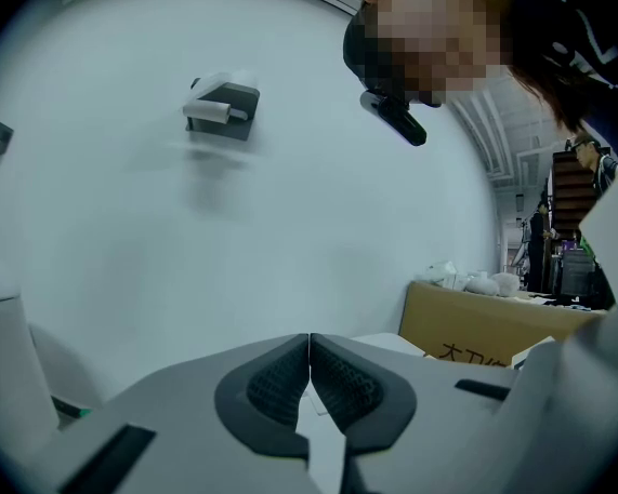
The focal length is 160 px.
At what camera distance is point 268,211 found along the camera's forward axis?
1.450ft

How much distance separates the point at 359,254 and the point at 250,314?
40.8 centimetres

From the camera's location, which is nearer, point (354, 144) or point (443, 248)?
point (354, 144)

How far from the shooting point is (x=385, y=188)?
615 millimetres

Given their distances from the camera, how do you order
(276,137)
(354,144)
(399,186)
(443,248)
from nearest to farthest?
1. (276,137)
2. (354,144)
3. (399,186)
4. (443,248)

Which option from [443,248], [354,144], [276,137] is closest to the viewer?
[276,137]

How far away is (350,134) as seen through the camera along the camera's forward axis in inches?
21.43

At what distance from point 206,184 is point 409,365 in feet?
1.635

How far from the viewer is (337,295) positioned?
53.4cm

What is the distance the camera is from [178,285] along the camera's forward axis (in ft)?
1.140

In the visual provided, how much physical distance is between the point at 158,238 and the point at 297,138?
486mm

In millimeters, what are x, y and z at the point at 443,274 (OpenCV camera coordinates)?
(620, 120, 623)

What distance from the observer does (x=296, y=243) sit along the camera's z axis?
47.4 cm

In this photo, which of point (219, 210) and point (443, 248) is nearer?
point (219, 210)

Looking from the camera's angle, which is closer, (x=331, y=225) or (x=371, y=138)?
(x=331, y=225)

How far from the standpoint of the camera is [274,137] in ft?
1.446

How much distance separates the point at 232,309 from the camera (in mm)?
403

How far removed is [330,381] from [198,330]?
448mm

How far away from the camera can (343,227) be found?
0.538 m

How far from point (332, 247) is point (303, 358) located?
1.450ft

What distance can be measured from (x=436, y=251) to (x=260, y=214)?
37.05 inches

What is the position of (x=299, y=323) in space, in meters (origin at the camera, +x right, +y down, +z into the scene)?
(-0.031, 0.242, 0.482)

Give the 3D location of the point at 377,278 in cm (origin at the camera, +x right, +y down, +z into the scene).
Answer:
(26.8, 12.2, 60.6)
